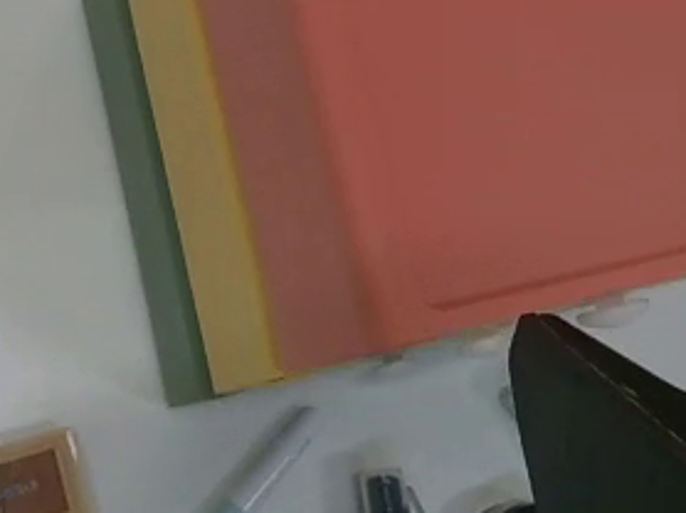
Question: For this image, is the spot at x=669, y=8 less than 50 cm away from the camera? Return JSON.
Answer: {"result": true}

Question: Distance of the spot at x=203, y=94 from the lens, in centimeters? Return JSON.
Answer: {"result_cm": 31.4}

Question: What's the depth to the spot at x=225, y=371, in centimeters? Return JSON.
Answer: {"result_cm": 33.2}

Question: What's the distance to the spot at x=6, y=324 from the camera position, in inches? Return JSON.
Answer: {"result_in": 15.6}

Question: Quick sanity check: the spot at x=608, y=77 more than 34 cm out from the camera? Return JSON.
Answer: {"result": false}

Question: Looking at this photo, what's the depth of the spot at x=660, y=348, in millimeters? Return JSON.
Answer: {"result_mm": 525}

